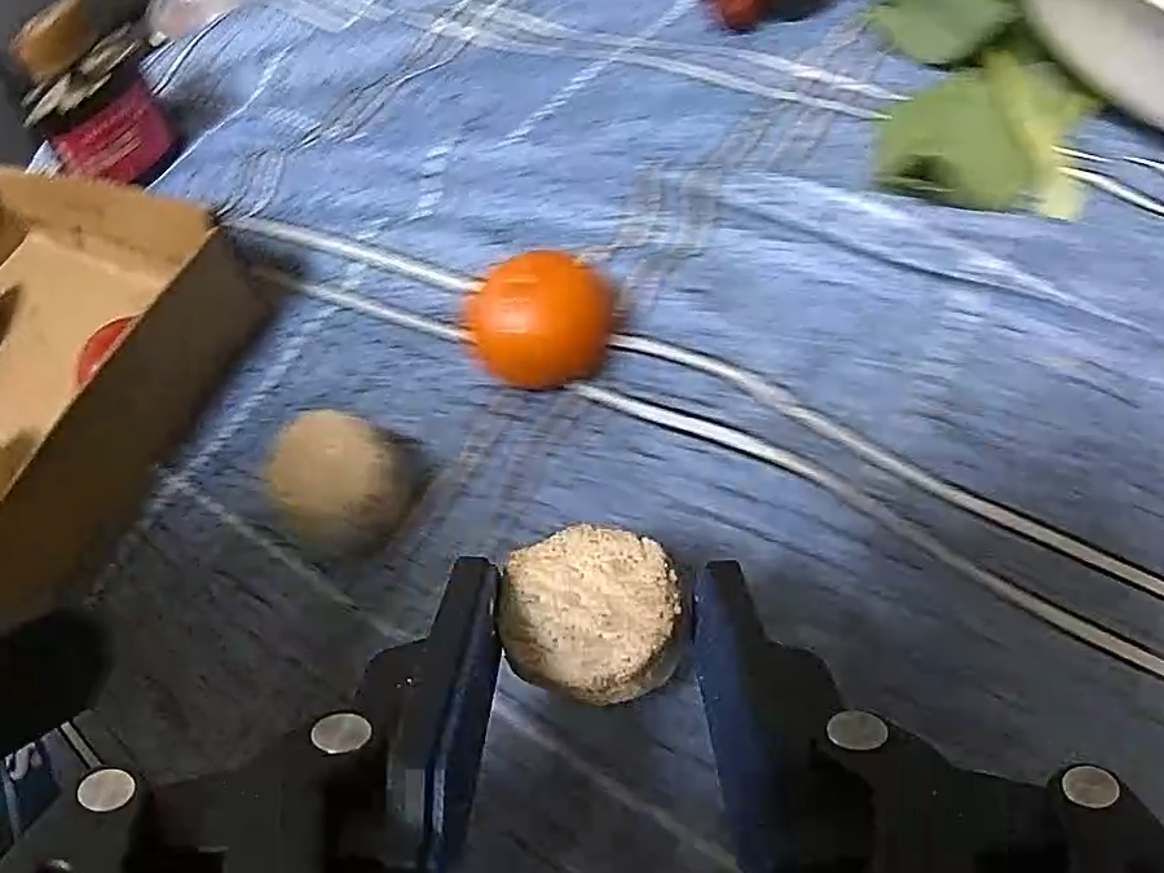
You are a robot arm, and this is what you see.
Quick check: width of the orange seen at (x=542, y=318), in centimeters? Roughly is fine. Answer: About 3 centimeters
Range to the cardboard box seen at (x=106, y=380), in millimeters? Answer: About 172 millimeters
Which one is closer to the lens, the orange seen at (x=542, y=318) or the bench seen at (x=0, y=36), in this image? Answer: The orange
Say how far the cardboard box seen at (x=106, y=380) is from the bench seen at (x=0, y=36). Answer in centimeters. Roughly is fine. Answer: About 103 centimeters
